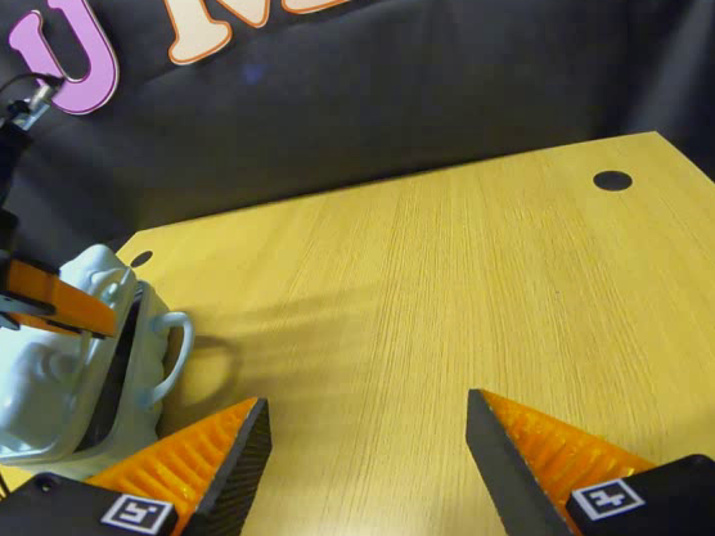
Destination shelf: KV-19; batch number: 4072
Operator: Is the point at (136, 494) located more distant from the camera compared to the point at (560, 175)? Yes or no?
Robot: No.
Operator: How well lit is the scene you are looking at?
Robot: The table is brightly and fairly evenly lit, while the backdrop behind it is dark.
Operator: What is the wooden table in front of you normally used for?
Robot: Holding things or working on
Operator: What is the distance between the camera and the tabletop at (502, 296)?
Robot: ~40.1 centimetres.
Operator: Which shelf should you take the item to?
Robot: The item should go to shelf KV-19.
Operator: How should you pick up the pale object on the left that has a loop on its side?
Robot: Grip it gently but firmly by the loop-shaped handle and lift it slowly, keeping it level.
